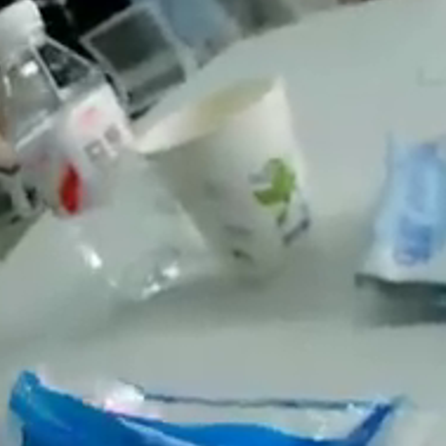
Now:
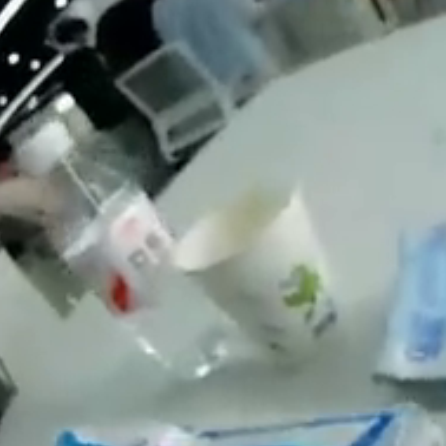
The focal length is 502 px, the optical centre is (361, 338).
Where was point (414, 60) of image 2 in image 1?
[392, 20]
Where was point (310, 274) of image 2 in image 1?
[285, 171]
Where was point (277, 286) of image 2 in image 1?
[247, 179]
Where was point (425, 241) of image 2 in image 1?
[415, 151]
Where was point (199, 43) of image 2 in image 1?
[168, 6]
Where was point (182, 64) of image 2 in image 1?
[149, 25]
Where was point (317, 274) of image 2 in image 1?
[293, 173]
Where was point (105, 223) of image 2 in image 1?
[63, 111]
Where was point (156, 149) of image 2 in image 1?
hidden
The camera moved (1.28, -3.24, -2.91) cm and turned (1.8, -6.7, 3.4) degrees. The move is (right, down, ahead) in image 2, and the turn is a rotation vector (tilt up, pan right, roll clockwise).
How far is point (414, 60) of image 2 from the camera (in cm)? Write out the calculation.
In image 1: (392, 20)
Lens distortion: too large to triangulate
Depth ≈ 62.7 cm
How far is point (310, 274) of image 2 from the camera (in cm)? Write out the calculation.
In image 1: (285, 171)
Lens distortion: too large to triangulate
Depth ≈ 23.9 cm
